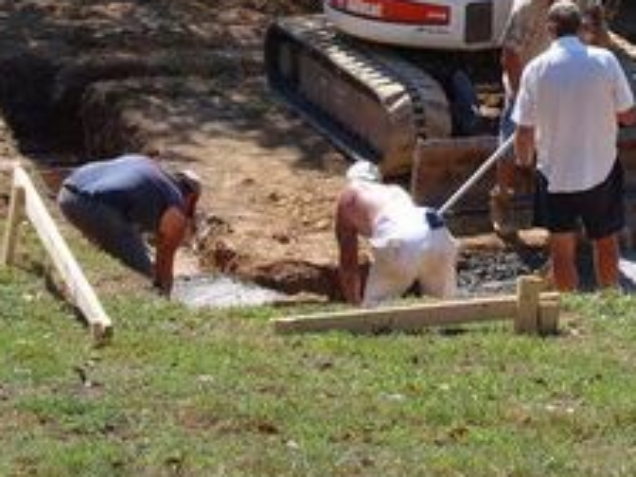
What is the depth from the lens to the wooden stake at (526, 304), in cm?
1260.2
